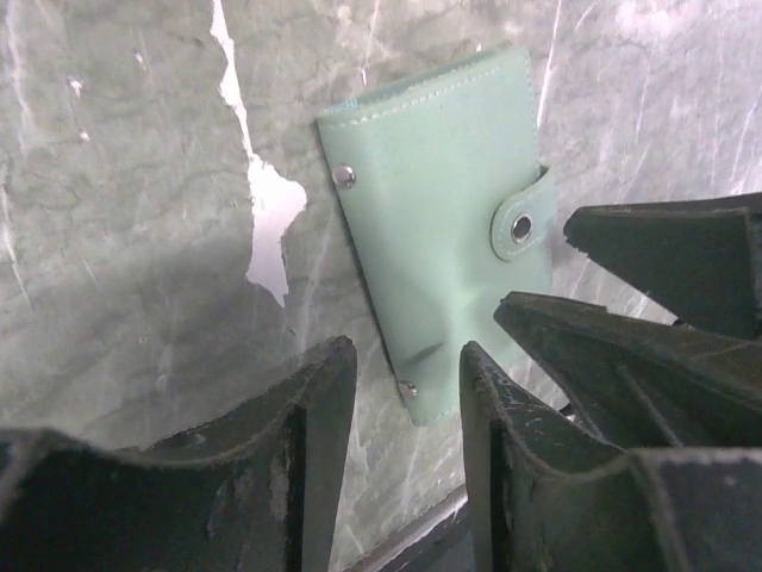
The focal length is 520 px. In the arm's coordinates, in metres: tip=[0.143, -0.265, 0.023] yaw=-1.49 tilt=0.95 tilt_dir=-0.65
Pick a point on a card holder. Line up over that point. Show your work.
Card holder: at (444, 185)
Spot straight below the gripper: (384, 341)
Offset right in the image ≈ 0.015 m
Offset up in the image ≈ 0.046 m
Image right, in the arm's axes = (cos(yaw), sin(yaw)) = (cos(-1.49), sin(-1.49)) = (0.081, -0.997)
Image up, in the arm's axes = (-sin(yaw), cos(yaw)) = (0.997, 0.081)
Move = offset right × image right + offset up × image up = 0.015 × (0.081, -0.997) + 0.046 × (0.997, 0.081) = (0.047, -0.011) m
Goal = tip + move = (0.143, -0.265) + (0.047, -0.011) = (0.190, -0.276) m
Distance to move = √(0.047² + (-0.011)²) = 0.048 m
Lined up to begin with (within 0.02 m)? 0.048 ≥ 0.02, so no
